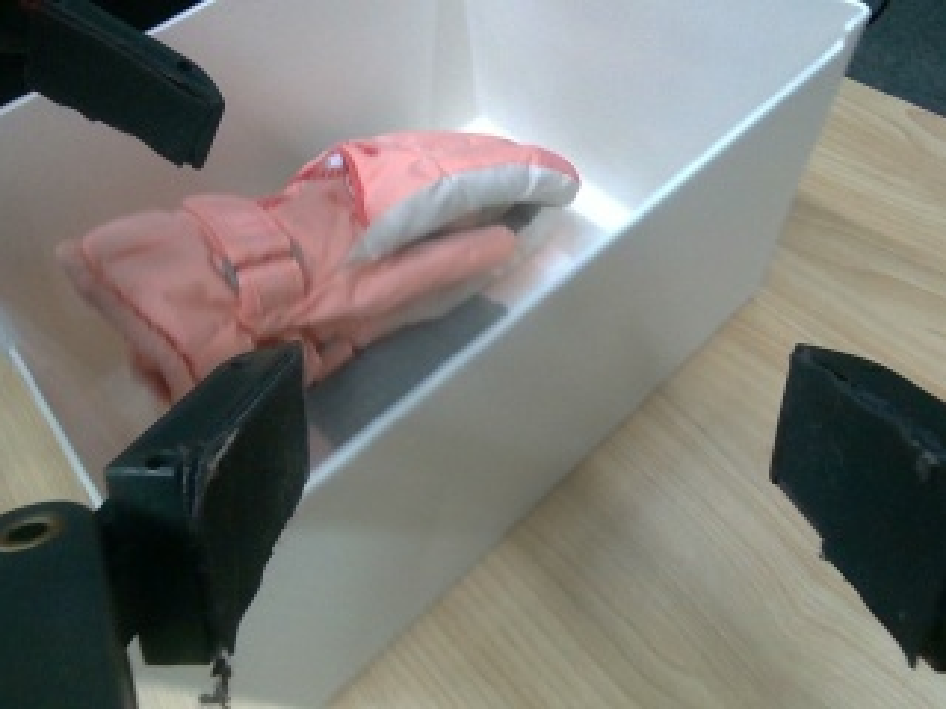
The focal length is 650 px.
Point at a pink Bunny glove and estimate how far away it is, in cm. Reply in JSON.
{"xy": [341, 258], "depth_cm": 23.3}
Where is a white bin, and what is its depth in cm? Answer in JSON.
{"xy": [672, 90], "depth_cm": 28.6}
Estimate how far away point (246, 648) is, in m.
0.17
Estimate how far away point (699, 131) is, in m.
0.29
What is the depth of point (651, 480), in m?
0.28
